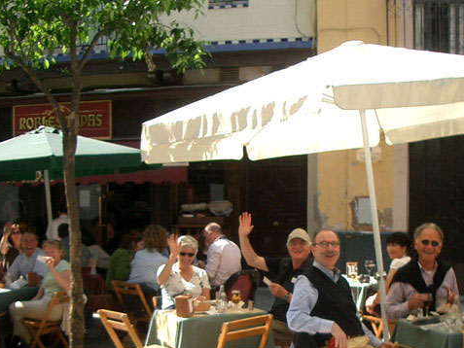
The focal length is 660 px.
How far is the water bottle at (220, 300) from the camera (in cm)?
572.7
